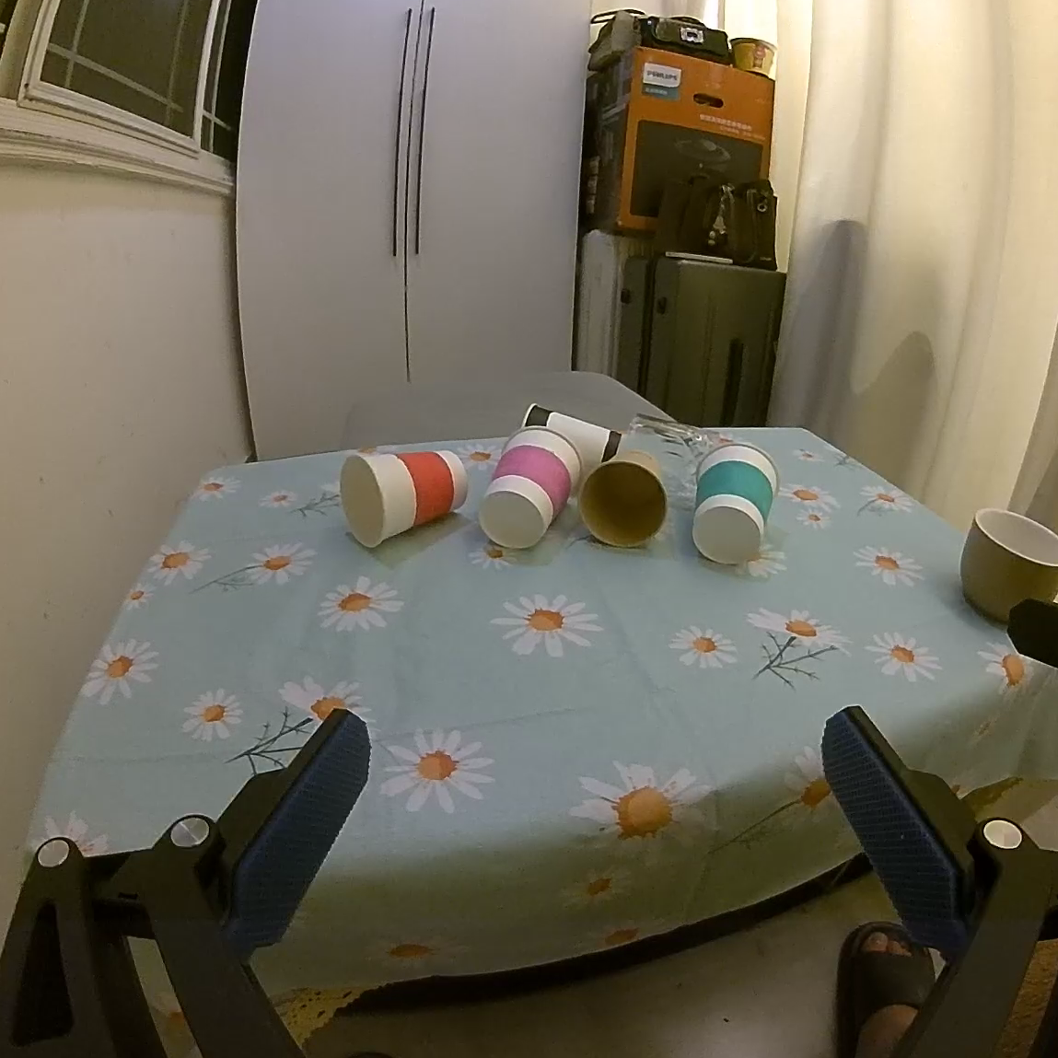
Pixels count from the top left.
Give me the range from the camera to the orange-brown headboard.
Not visible
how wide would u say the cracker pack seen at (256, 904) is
No cracker pack visible
Give a pixel on the red-banded cup, and its distance along the optical axis in meters.
(402, 495), 0.415 m
Locate a pink-banded cup and estimate the distance from the camera (meters).
(529, 486), 0.422 m
Does a 0.04 m opening suffice to grasp the plain brown cup seen at (626, 500) across its width? (Y/N)
N
